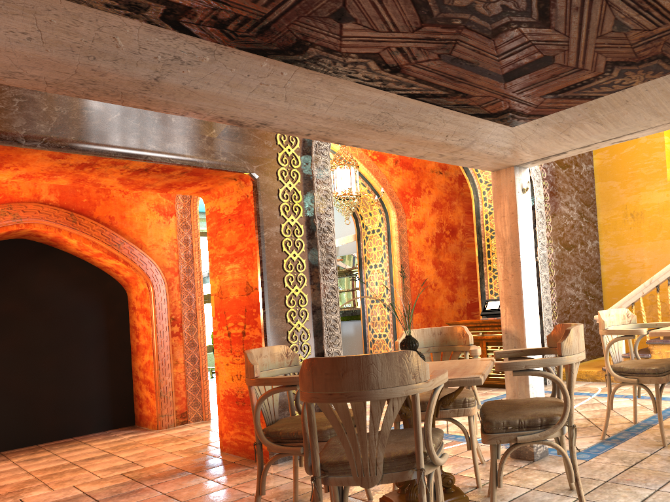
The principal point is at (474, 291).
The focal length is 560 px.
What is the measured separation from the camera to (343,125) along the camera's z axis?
326 cm

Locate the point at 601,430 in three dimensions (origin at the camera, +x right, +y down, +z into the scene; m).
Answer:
(1.32, 1.37, 5.46)

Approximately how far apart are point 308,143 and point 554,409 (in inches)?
151

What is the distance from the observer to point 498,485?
3.26 meters

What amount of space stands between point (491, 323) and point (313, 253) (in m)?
3.55

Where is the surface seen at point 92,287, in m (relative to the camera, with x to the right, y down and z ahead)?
(-5.15, -0.04, 7.61)

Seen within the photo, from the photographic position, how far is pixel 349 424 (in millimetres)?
2624

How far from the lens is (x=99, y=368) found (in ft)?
25.0

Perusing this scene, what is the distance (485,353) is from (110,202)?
5501 millimetres

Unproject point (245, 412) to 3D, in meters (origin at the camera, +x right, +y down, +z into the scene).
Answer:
(-2.18, 1.20, 5.48)

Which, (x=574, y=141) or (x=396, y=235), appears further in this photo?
(x=396, y=235)

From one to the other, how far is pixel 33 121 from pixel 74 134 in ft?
0.82

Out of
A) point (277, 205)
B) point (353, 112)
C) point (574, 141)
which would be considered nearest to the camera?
point (353, 112)

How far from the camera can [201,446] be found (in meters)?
6.21

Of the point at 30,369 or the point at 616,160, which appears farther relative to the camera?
the point at 616,160

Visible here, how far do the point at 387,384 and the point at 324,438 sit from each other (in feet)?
3.55

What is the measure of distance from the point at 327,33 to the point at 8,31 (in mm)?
1130

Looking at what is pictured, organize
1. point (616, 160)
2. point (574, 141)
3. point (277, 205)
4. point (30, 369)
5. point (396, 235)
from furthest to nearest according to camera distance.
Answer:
point (396, 235)
point (616, 160)
point (30, 369)
point (277, 205)
point (574, 141)

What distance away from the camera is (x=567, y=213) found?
9.23 metres

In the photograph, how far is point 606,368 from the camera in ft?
16.8

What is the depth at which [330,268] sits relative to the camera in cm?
563

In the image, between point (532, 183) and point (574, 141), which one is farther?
point (532, 183)

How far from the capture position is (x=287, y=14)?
85.9 inches
